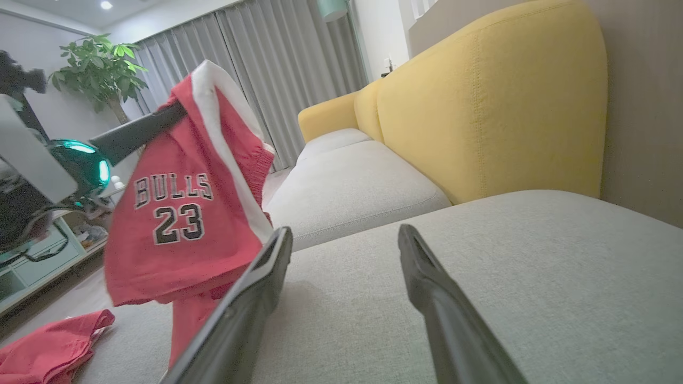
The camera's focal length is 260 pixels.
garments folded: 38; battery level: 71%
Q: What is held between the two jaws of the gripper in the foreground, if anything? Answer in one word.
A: Nothing
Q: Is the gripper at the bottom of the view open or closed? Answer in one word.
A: Open
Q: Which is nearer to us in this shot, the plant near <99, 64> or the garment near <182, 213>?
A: That's the garment.
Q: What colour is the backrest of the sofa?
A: Yellow
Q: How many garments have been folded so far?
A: 38 garments
